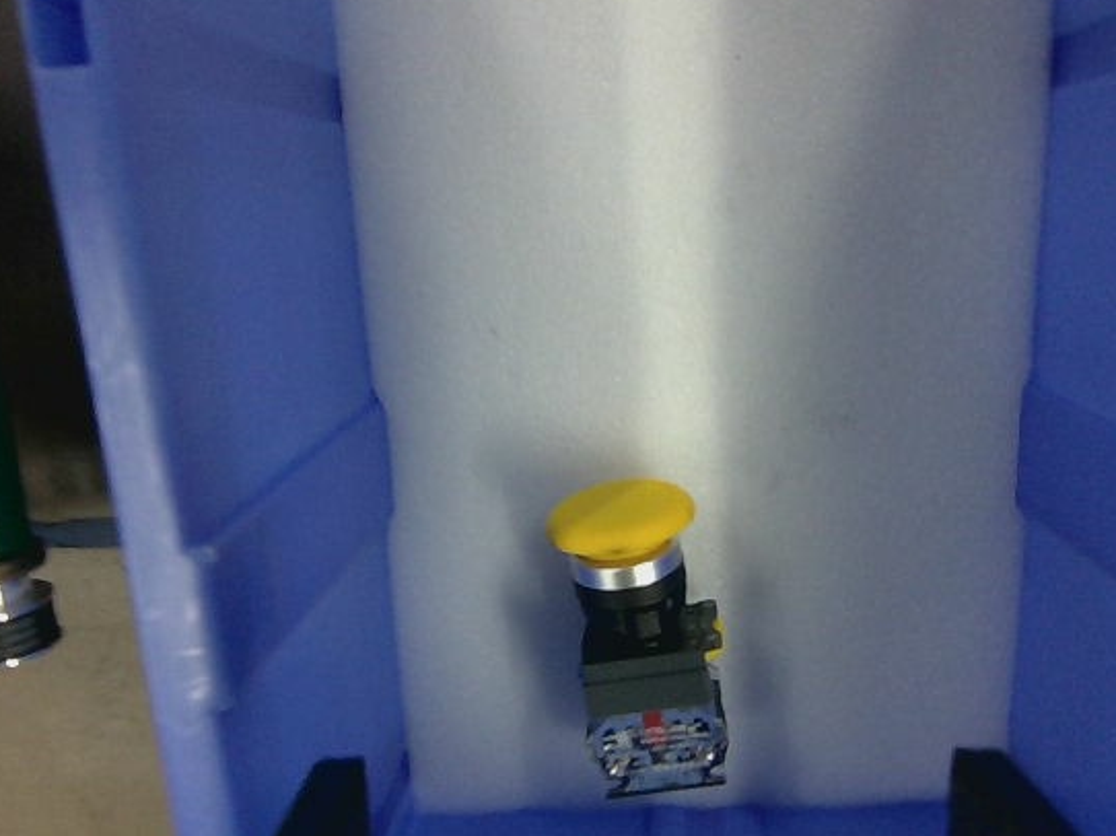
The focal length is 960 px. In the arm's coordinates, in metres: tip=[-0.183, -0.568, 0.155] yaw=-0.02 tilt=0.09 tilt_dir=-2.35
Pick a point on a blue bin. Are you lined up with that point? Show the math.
Blue bin: pixel (246, 682)
Where the gripper would land: (649, 579)
Error right in the image ≈ -0.081 m
Error up in the image ≈ 0.002 m
Image right, in the arm's axes = (cos(yaw), sin(yaw)) = (cos(-0.02), sin(-0.02)) = (1.000, -0.020)
Image up, in the arm's axes = (-sin(yaw), cos(yaw)) = (0.020, 1.000)
Move = error right × image right + error up × image up = -0.081 × (1.000, -0.020) + 0.002 × (0.020, 1.000) = (-0.081, 0.004) m
New position = tip + move = (-0.183, -0.568) + (-0.081, 0.004) = (-0.264, -0.564) m
Length of the move = √((-0.081)² + 0.004²) = 0.081 m
Lined up (within 0.02 m)? 0.081 ≥ 0.02, so no
